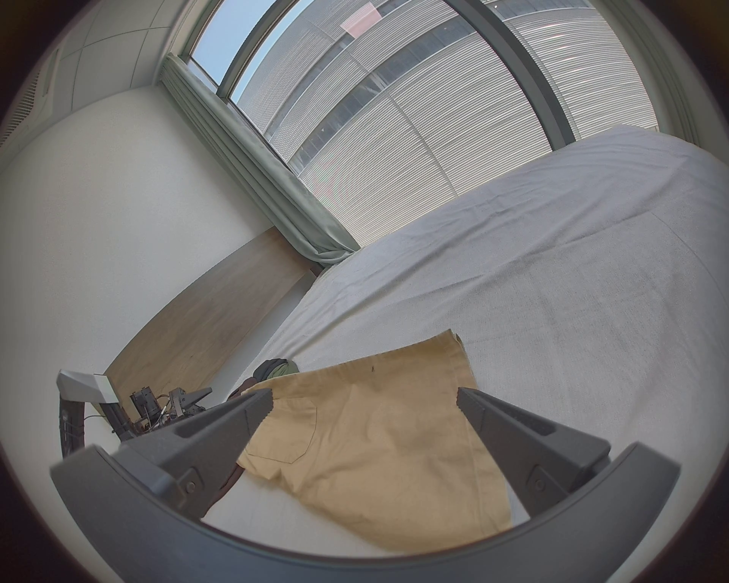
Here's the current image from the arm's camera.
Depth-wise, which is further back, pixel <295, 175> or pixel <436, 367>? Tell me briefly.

Pixel <295, 175> is further away.

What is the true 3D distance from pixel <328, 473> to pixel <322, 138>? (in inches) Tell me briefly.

approx 54.1 in

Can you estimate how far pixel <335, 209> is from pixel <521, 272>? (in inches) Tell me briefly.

Close to 45.9 in.

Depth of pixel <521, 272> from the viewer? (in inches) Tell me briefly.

The camera is 10.4 in from pixel <521, 272>.

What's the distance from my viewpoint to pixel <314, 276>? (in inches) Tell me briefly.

Pixel <314, 276> sits about 54.7 in away.

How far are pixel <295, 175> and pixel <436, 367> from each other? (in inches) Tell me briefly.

It's about 52.7 in.

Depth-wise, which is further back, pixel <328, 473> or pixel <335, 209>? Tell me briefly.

Pixel <335, 209>, by depth.

